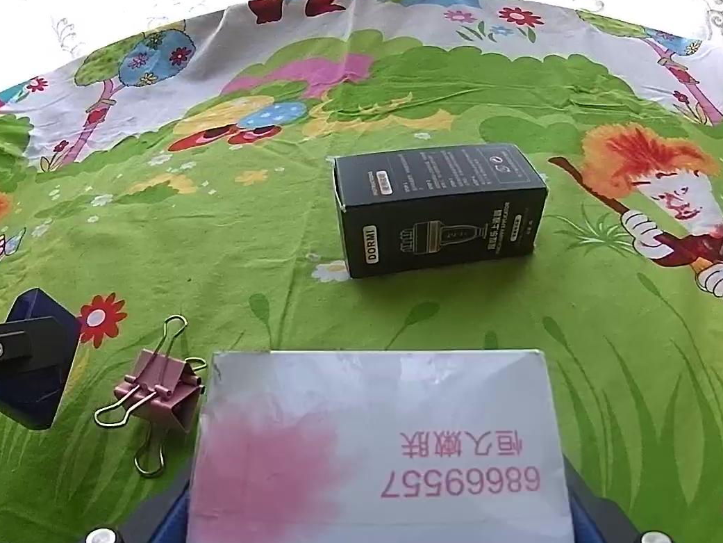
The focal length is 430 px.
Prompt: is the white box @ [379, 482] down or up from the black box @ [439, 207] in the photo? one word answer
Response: Down.

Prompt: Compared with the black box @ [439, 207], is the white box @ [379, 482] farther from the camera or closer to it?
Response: Closer.

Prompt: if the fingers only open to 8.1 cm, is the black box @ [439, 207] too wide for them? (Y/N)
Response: N.

